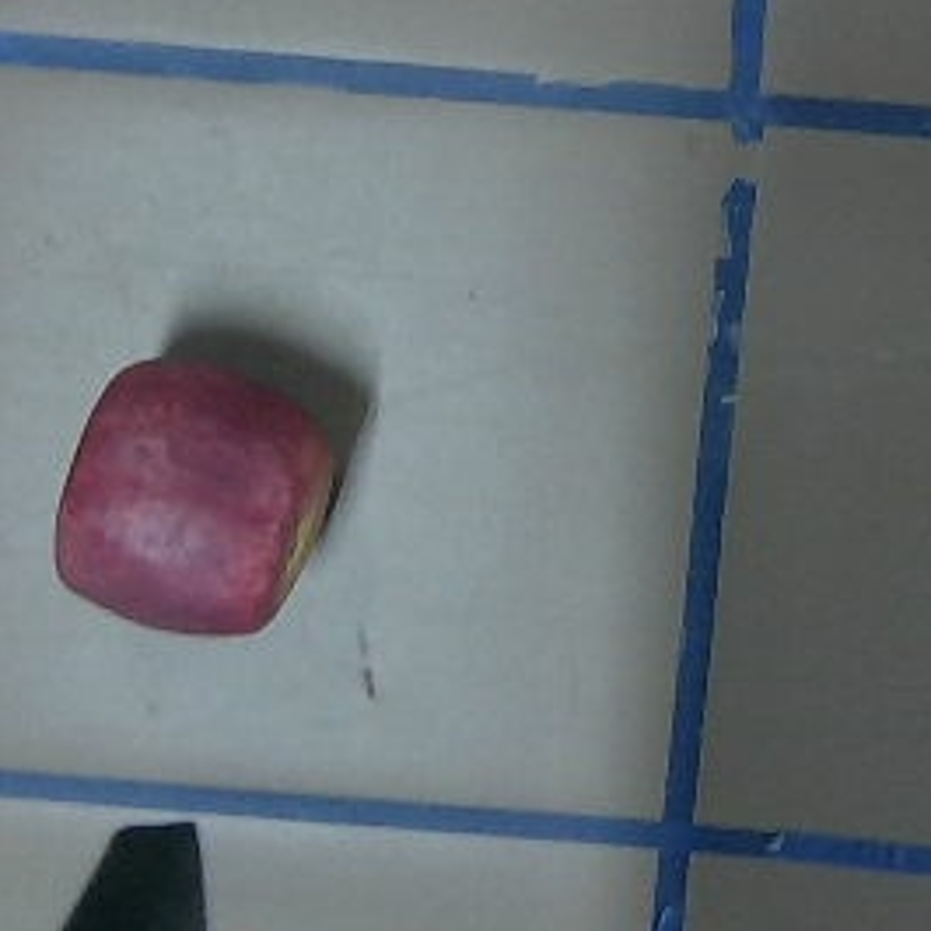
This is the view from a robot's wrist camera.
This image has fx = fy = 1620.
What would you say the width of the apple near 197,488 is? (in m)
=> Approximately 0.069 meters.
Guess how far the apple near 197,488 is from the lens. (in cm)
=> Approximately 44.1 centimeters.
